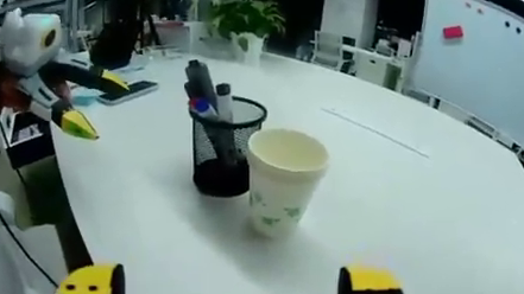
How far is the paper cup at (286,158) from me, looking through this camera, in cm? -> 24.3 cm
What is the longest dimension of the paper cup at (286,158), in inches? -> 4.0 in
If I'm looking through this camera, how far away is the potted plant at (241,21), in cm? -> 96.7 cm
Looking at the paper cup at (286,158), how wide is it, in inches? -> 2.3 in
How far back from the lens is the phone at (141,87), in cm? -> 62.2 cm
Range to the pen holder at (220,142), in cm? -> 26.2 cm
